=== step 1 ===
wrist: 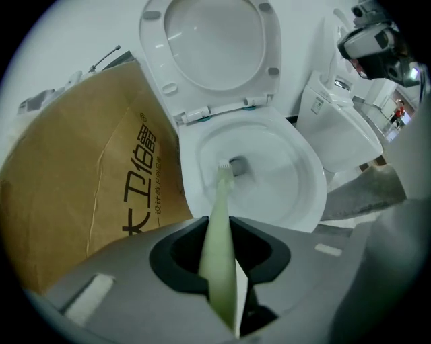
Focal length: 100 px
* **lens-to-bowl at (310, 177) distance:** 197 millimetres
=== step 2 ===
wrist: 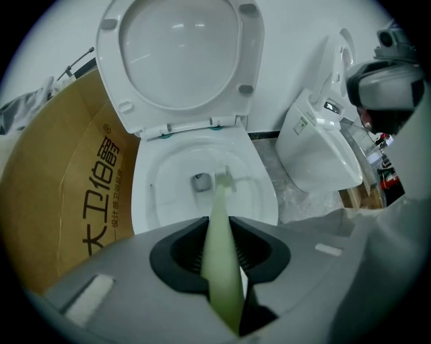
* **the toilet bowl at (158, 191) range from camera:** 279 millimetres
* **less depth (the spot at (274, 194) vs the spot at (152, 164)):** The spot at (274, 194)
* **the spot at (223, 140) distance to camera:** 305 millimetres
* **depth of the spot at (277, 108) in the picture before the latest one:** 637 millimetres
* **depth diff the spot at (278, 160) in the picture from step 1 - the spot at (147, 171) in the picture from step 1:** 64 millimetres
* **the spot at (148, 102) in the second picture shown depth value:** 181 millimetres
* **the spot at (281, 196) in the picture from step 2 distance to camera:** 627 millimetres
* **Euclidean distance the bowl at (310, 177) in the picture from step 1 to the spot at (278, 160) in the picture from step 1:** 124 millimetres
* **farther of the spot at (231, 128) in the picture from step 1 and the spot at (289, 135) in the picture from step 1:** The spot at (231, 128) in the picture from step 1
